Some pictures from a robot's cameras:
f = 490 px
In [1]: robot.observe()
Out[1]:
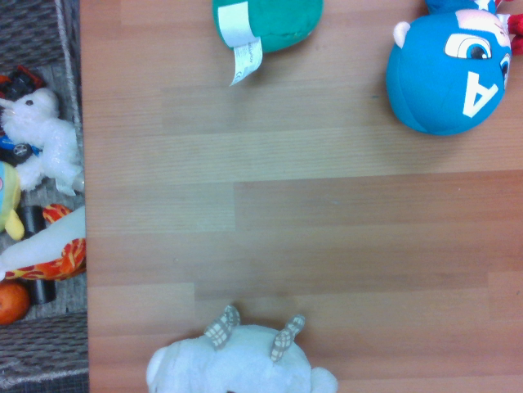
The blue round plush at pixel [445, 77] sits 0.36 metres from the camera.
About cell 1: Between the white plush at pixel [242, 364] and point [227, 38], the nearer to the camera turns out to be the white plush at pixel [242, 364].
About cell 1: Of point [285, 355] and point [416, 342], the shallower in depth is point [285, 355].
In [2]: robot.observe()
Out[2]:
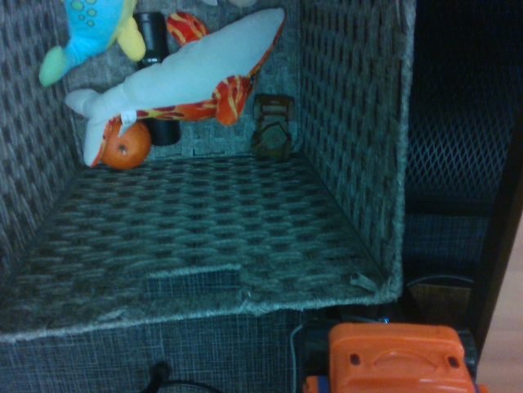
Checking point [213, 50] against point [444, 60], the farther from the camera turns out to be point [444, 60].
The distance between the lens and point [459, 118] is 0.67 metres.
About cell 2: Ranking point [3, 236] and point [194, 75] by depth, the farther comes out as point [194, 75].
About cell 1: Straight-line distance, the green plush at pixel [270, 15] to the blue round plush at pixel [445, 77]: 0.15 metres.
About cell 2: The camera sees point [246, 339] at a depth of 0.70 metres.
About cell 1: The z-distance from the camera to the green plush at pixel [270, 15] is 0.41 metres.
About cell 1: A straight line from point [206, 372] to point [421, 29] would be 0.29 metres long.
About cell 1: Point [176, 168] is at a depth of 0.44 metres.
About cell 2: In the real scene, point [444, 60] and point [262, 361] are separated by 0.48 metres, point to point.
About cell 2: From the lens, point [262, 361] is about 0.72 metres away.
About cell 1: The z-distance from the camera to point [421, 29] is 0.37 metres.
